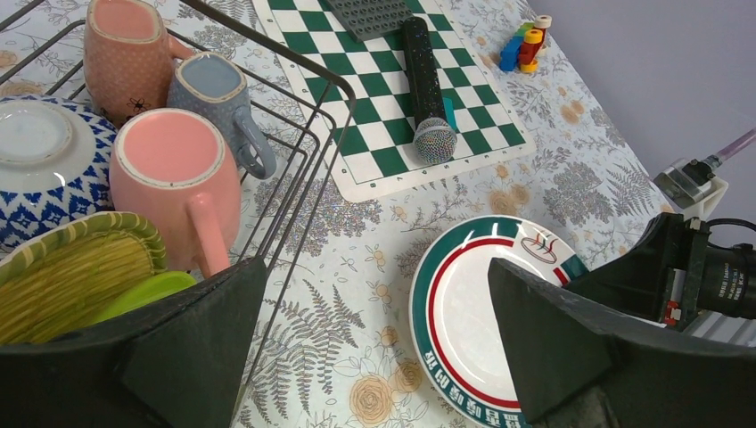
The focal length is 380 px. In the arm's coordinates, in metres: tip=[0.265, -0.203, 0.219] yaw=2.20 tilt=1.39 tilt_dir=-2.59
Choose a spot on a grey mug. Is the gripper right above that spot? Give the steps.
Grey mug: at (209, 84)
Spot straight below the gripper: (280, 352)
Offset right in the picture ≈ -0.089 m
Offset up in the picture ≈ 0.155 m
Picture right, in the arm's axes = (cos(yaw), sin(yaw)) = (cos(2.20), sin(2.20)) = (-0.589, 0.808)
Picture up, in the arm's axes = (-sin(yaw), cos(yaw)) = (-0.808, -0.589)
Move = offset right × picture right + offset up × picture up = -0.089 × (-0.589, 0.808) + 0.155 × (-0.808, -0.589) = (-0.073, -0.163) m
Target = tip + move = (0.265, -0.203) + (-0.073, -0.163) = (0.192, -0.366) m
Distance to move = √((-0.073)² + (-0.163)²) = 0.179 m
Lined up (within 0.02 m)? 0.179 ≥ 0.02, so no
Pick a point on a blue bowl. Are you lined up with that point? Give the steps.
Blue bowl: at (56, 137)
Spot straight below the gripper: (280, 352)
Offset right in the picture ≈ -0.172 m
Offset up in the picture ≈ 0.109 m
Picture right, in the arm's axes = (cos(yaw), sin(yaw)) = (cos(2.20), sin(2.20)) = (-0.589, 0.808)
Picture up, in the arm's axes = (-sin(yaw), cos(yaw)) = (-0.808, -0.589)
Move = offset right × picture right + offset up × picture up = -0.172 × (-0.589, 0.808) + 0.109 × (-0.808, -0.589) = (0.013, -0.203) m
Target = tip + move = (0.265, -0.203) + (0.013, -0.203) = (0.278, -0.406) m
Distance to move = √(0.013² + (-0.203)²) = 0.203 m
Lined up (within 0.02 m)? 0.203 ≥ 0.02, so no
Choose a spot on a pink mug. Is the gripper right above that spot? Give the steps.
Pink mug: at (174, 177)
Spot straight below the gripper: (280, 352)
Offset right in the picture ≈ -0.090 m
Offset up in the picture ≈ 0.067 m
Picture right, in the arm's axes = (cos(yaw), sin(yaw)) = (cos(2.20), sin(2.20)) = (-0.589, 0.808)
Picture up, in the arm's axes = (-sin(yaw), cos(yaw)) = (-0.808, -0.589)
Move = offset right × picture right + offset up × picture up = -0.090 × (-0.589, 0.808) + 0.067 × (-0.808, -0.589) = (-0.001, -0.112) m
Target = tip + move = (0.265, -0.203) + (-0.001, -0.112) = (0.264, -0.315) m
Distance to move = √((-0.001)² + (-0.112)²) = 0.112 m
Lined up (within 0.02 m)? 0.112 ≥ 0.02, so no
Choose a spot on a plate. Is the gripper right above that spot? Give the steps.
Plate: at (452, 318)
Spot straight below the gripper: (280, 352)
Offset right in the picture ≈ 0.156 m
Offset up in the picture ≈ 0.037 m
Picture right, in the arm's axes = (cos(yaw), sin(yaw)) = (cos(2.20), sin(2.20)) = (-0.589, 0.808)
Picture up, in the arm's axes = (-sin(yaw), cos(yaw)) = (-0.808, -0.589)
Move = offset right × picture right + offset up × picture up = 0.156 × (-0.589, 0.808) + 0.037 × (-0.808, -0.589) = (-0.122, 0.104) m
Target = tip + move = (0.265, -0.203) + (-0.122, 0.104) = (0.143, -0.099) m
Distance to move = √((-0.122)² + 0.104²) = 0.160 m
Lined up (within 0.02 m)? 0.160 ≥ 0.02, so no
